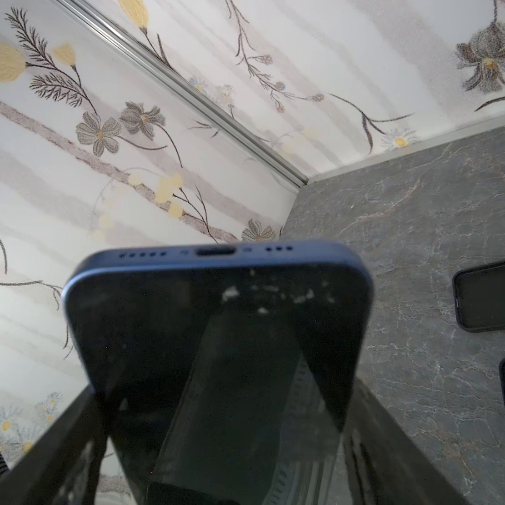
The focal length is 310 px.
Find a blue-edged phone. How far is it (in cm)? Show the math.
Position in the image: (218, 335)
Edges: (90, 381), (355, 370)
Size in the image = sqrt((355 - 90)^2 + (381 - 370)^2) = 265 px
True size ≈ 6.8 cm
Depth = focal length * true size / size in the image = 310 * 6.8 / 265 = 8.0 cm
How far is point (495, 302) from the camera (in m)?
0.350
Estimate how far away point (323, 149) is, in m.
0.769
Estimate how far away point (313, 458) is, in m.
0.092
